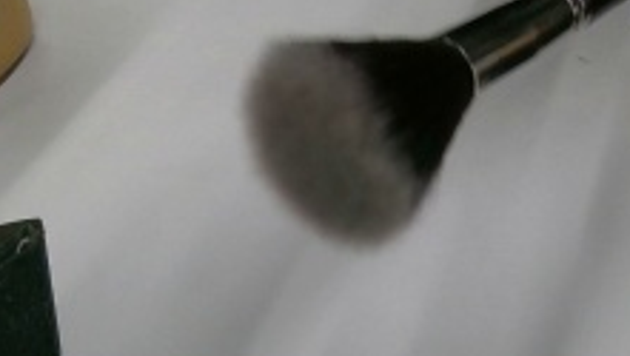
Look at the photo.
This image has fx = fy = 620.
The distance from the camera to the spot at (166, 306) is 0.17 m.
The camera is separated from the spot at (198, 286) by 0.17 m.
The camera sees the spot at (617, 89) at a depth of 0.23 m.
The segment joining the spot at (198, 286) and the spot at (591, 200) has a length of 0.13 m.
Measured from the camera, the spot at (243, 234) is 0.19 m away.
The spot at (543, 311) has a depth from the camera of 0.17 m.
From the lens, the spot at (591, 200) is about 0.20 m away.
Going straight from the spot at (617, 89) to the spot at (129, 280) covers 0.18 m.
